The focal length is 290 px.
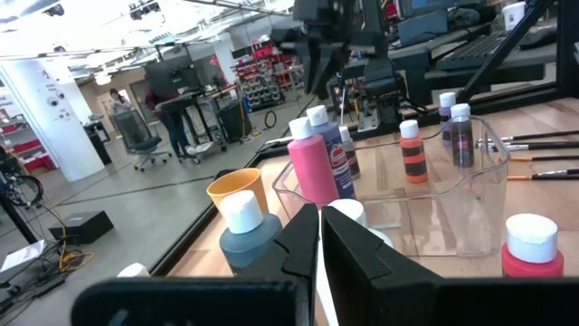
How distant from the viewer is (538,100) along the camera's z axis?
0.629 metres

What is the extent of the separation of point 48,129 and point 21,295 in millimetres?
2487

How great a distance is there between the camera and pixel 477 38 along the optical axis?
103.0 cm

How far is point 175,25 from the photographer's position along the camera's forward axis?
14.259ft

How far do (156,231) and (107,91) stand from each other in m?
3.259

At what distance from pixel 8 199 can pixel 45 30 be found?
8.143 feet

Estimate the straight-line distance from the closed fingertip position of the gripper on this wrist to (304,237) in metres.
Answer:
0.033

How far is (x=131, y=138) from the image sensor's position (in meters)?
3.809

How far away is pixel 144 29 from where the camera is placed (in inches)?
171.91

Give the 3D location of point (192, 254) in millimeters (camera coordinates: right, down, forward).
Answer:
(-157, 139, 460)

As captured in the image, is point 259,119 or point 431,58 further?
point 259,119

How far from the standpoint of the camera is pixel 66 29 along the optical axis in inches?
154.32

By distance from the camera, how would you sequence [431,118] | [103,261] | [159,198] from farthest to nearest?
[159,198] > [103,261] > [431,118]

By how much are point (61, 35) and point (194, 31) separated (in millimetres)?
1719

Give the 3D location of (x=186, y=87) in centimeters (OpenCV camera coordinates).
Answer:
(-127.6, -95.2, 354.2)

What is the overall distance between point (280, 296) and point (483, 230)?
11.74 inches

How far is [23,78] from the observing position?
3.540 meters

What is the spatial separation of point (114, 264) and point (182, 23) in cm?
368.3

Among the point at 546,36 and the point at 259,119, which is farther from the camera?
the point at 259,119

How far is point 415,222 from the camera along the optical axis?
0.292 m

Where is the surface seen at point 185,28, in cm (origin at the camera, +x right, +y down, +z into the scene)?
(-159.7, -206.6, 437.9)

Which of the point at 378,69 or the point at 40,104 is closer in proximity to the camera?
the point at 378,69

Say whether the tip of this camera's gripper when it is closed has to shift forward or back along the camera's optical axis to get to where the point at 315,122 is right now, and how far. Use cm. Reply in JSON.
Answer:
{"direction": "forward", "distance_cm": 29.9}

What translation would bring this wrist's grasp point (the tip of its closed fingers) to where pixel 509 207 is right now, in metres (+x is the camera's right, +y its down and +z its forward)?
(0.256, 0.032, 0.245)

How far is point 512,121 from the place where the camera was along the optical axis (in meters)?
0.570

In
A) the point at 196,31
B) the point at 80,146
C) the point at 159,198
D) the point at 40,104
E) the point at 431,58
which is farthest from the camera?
the point at 196,31

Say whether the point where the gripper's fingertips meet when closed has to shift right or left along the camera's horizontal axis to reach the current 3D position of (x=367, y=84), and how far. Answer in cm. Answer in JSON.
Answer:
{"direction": "right", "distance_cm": 17.0}
